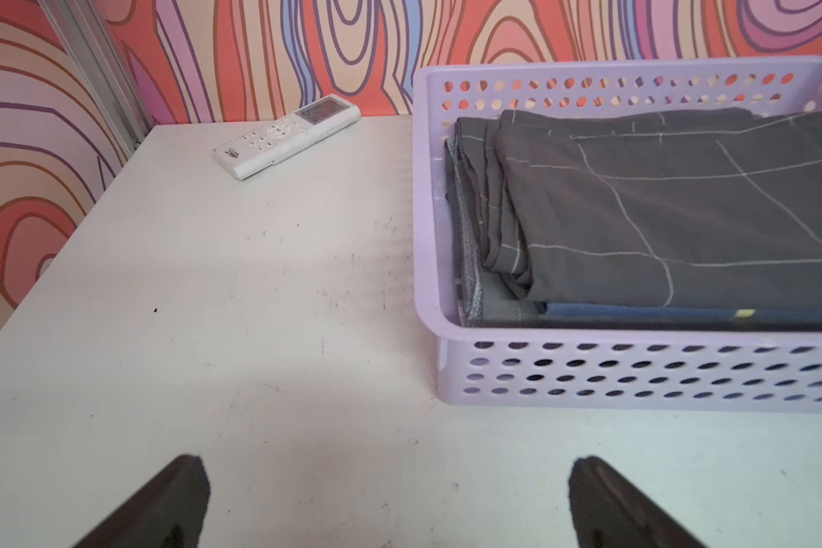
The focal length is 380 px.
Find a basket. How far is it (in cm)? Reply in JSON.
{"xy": [576, 368], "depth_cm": 18.0}
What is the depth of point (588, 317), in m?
0.21
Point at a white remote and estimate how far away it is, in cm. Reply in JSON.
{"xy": [276, 142], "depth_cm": 38.8}
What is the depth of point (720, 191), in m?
0.26
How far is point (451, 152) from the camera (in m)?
0.35
